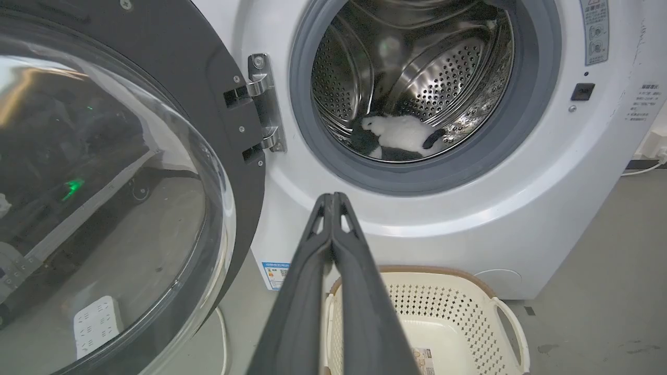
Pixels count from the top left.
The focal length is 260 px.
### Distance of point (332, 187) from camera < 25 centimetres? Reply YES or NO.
NO.

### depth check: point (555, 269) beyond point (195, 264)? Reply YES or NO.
YES.

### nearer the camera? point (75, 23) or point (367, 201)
Point (75, 23).

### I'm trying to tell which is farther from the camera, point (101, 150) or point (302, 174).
Point (302, 174).

